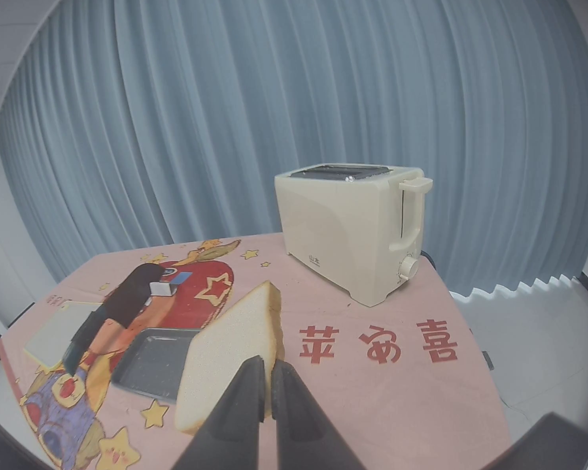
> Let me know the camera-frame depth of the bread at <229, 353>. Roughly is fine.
The depth is 10 cm.
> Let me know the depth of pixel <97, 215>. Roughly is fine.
The depth is 121 cm.
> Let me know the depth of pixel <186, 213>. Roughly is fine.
The depth is 111 cm.
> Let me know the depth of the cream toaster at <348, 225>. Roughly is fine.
The depth is 24 cm.
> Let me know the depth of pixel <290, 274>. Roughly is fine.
The depth is 36 cm.
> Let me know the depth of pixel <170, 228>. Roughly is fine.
The depth is 111 cm.
